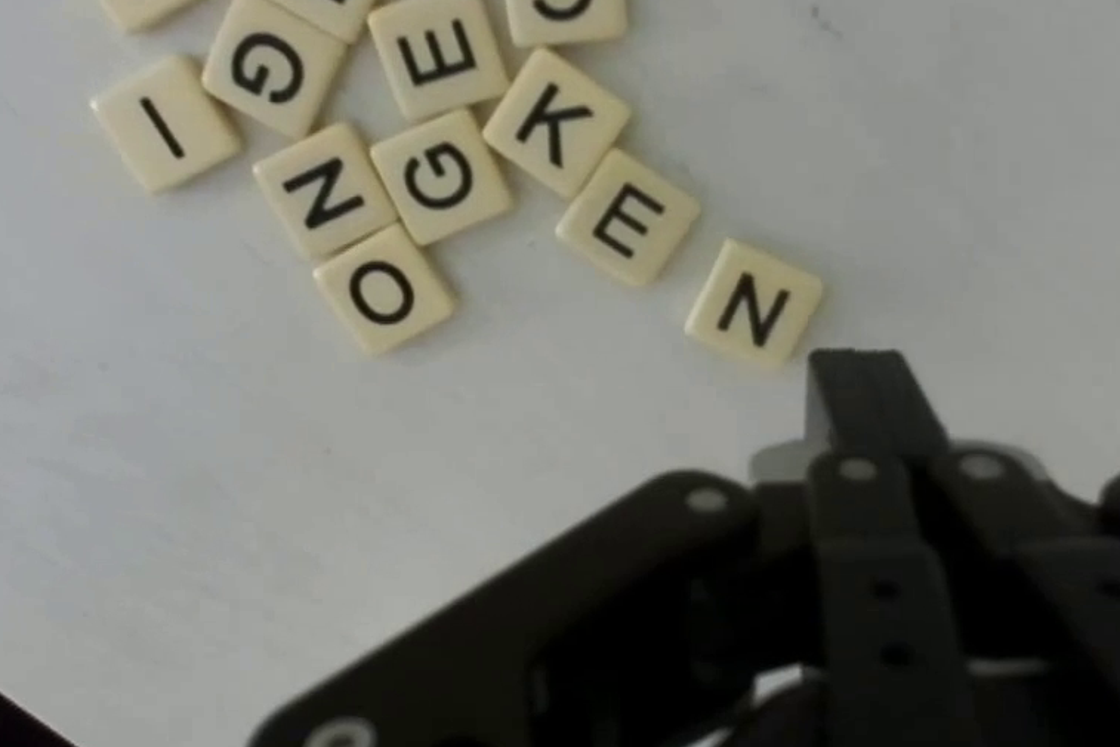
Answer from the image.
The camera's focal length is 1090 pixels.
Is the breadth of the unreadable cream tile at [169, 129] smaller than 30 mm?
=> Yes.
